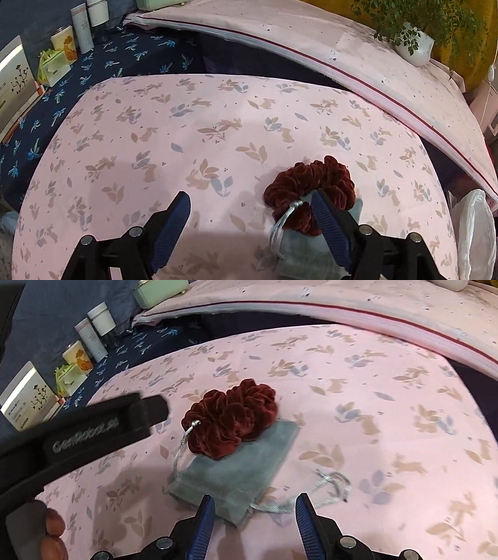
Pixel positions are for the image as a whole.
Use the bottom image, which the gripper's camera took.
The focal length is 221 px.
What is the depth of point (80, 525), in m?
0.181
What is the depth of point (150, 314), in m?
0.594
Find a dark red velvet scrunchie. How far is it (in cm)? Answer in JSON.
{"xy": [231, 417], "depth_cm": 17.0}
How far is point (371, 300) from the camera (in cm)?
23.2
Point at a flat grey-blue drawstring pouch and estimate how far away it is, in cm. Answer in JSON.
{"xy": [239, 470], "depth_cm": 16.4}
